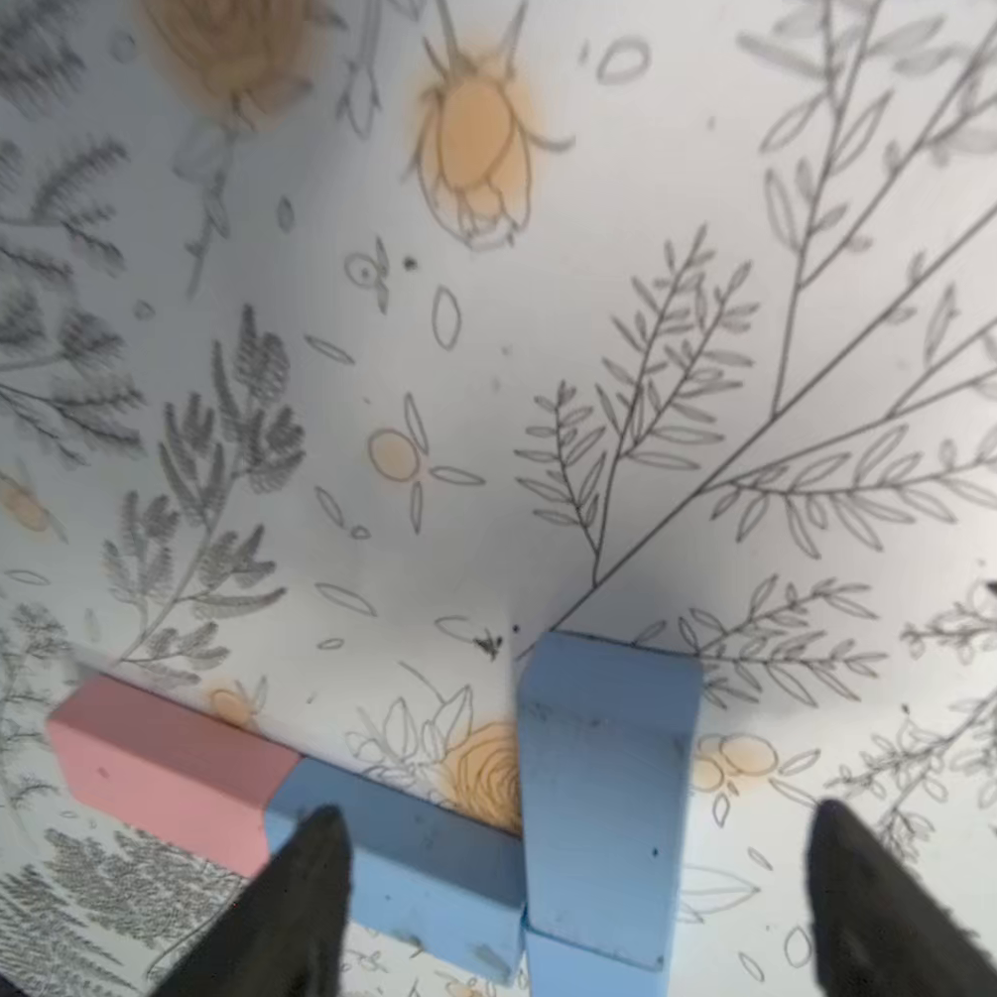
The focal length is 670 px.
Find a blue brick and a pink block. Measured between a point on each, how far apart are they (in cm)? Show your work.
Blue brick: at (608, 698), depth ≈ 10.4 cm
Pink block: at (179, 773), depth ≈ 15.0 cm
Difference across the image ≈ 9.9 cm
Depth difference = 15.0 − 10.4 = 4.6 cm
Total distance = √(difference across the image² + depth difference²) = √(9.9² + 4.6²) = 10.9 cm
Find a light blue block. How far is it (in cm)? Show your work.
Pixel: (436, 868)
Edge pixels: (375, 928), (428, 804)
Size in the image = √((428 − 375)² + (928 − 804)²) = 135 px
Actual size ≈ 3.0 cm
Distance from the camera = focal length × actual size / size in the image = 670 × 3.0 / 135 = 14.9 cm
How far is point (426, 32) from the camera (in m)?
0.081
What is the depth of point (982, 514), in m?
0.086
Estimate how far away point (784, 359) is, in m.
0.086
